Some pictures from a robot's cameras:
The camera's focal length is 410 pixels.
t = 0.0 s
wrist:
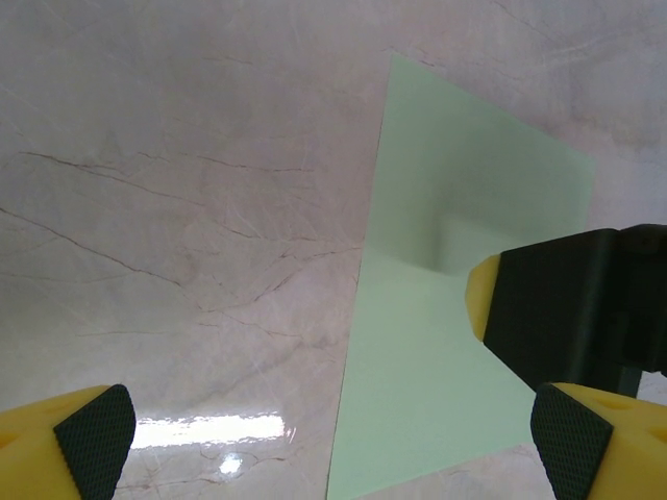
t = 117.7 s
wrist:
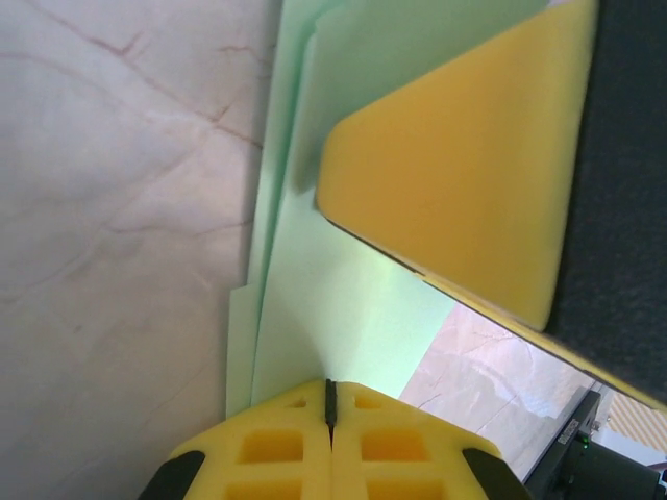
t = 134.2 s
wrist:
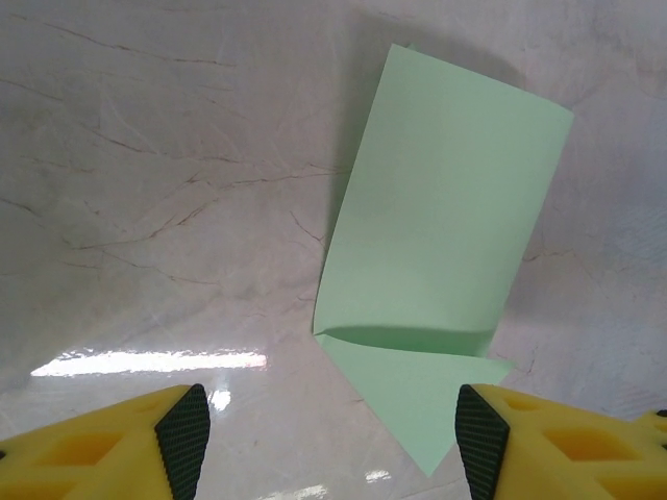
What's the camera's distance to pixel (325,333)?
0.159 meters.

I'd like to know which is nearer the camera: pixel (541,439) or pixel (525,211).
Pixel (541,439).

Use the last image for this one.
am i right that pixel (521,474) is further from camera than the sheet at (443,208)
No.

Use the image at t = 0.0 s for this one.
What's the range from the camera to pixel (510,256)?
0.153 meters.

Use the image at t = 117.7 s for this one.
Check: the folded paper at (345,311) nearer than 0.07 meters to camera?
No.

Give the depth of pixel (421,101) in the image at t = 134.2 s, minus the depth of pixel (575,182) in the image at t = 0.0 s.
-0.116 meters.

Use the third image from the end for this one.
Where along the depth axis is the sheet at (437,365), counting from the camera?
0.211 meters.

